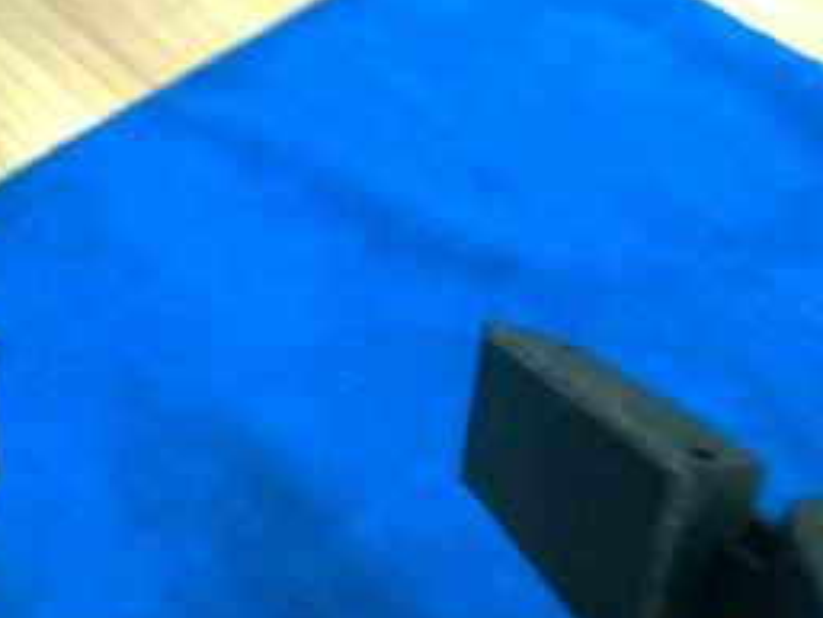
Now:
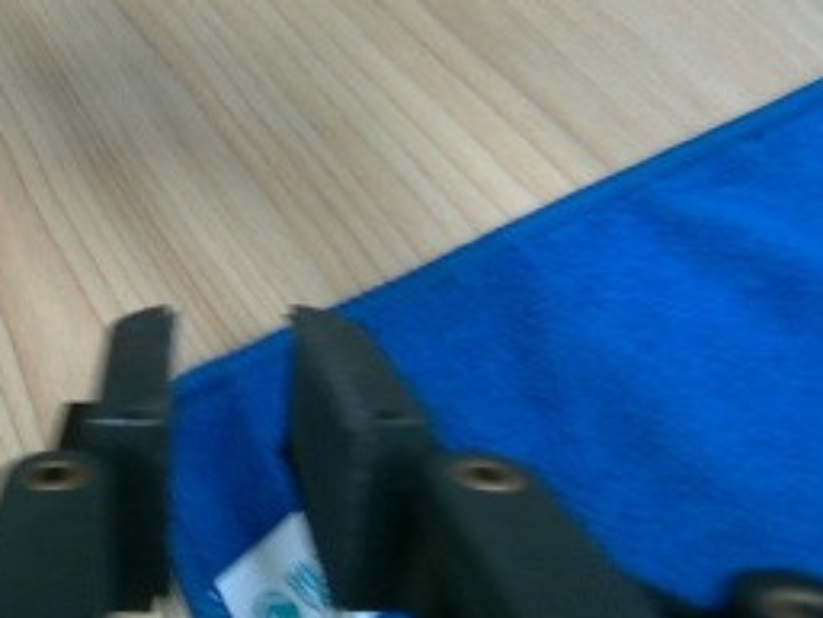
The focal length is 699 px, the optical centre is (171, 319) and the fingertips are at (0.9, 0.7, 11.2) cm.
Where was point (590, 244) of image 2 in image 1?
[128, 145]
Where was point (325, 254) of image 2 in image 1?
out of view
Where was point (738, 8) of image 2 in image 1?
out of view
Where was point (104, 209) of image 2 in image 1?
out of view
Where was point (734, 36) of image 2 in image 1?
out of view
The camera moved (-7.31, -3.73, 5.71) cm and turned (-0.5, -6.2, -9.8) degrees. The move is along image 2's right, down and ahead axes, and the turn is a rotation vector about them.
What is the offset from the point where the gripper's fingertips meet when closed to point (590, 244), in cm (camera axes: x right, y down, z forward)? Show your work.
In image 1: (128, 145)
Lens distortion: small
With the camera's turn undone = (128, 145) rotated by (0.5, 6.2, 9.8) degrees = (234, 140)
Shift in x = 234 - 590 = -356 px
Pixels from centre = 234 - 171 = 63 px
Depth = (focal length × move right - pixels from centre × move ahead) / shift = (699 × (-7.31) - 63 × 5.71) / (-356) = (-5109.69 - 359.73) / (-356) = -5469.42 / (-356) = 15.4 cm
Right of the camera = (x - centre x) × depth / focal length = (590 - 171) × 15.4 / 699 = 9.2 cm
Down from the camera = (y - centre y) × depth / focal length = (244 - 319) × 15.4 / 699 = -1.7 cm
Offset = (right, down, depth) - fingertips = (9.2, -1.7, 15.4) - (0.9, 0.7, 11.2) = (8.3, -2.4, 4.2) cm
Is that point where the fingertips would close? no
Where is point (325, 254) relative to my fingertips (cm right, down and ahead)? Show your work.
In image 1: out of view, so can't triangulate
Depth by eye ≈ 15.6 cm
Right of the camera = (x - centre x) × depth / focal length = (325 - 171) × 15.6 / 699 = 3.4 cm
Down from the camera = (y - centre y) × depth / focal length = (254 - 319) × 15.6 / 699 = -1.5 cm
Offset = (right, down, depth) - fingertips = (3.4, -1.5, 15.6) - (0.9, 0.7, 11.2) = (2.5, -2.2, 4.4) cm
Is that point where the fingertips would close? no
